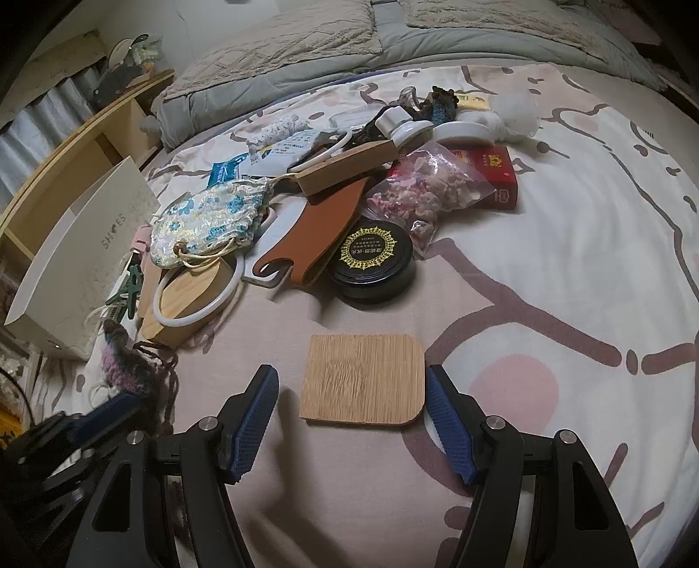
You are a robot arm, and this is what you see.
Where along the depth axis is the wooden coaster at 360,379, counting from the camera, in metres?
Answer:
0.114 m.
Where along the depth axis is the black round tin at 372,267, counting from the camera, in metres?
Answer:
0.133 m.
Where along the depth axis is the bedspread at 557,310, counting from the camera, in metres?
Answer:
0.105 m.
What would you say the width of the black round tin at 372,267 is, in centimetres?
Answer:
4.2 cm.
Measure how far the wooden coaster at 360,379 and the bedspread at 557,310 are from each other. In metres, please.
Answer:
0.102 m.
